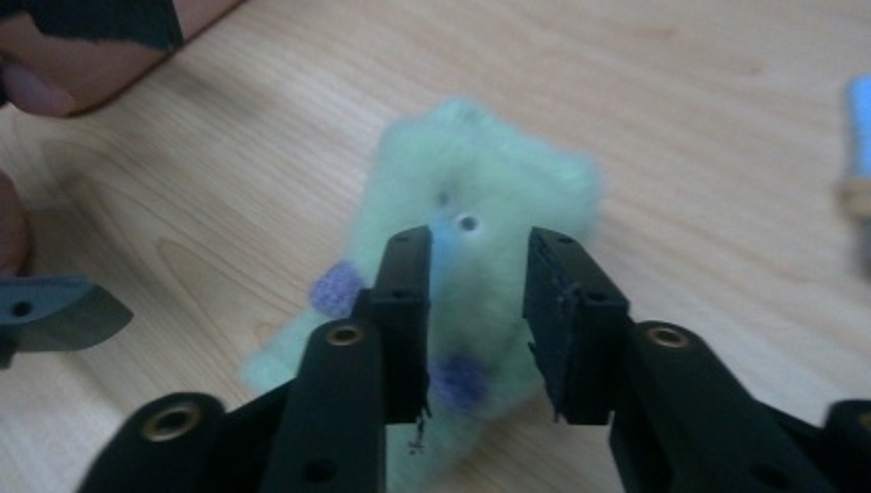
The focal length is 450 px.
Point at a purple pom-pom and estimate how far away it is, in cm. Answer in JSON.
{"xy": [337, 288], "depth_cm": 10.9}
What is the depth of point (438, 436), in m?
0.107
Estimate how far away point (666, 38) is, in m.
0.216
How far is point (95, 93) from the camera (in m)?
0.207
